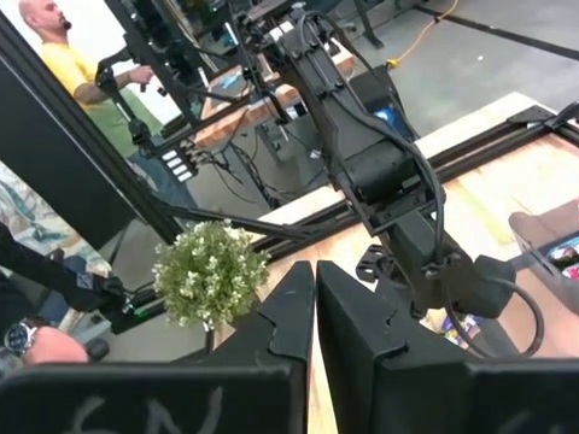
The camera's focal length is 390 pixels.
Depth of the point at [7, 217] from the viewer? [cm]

about 266.8 centimetres

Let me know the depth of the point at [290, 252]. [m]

about 0.820 metres

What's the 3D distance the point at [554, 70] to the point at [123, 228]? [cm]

about 338.9 centimetres

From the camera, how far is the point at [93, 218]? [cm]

about 329.4 centimetres

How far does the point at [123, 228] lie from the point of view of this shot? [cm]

about 346.6 centimetres

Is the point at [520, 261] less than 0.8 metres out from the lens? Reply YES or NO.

YES

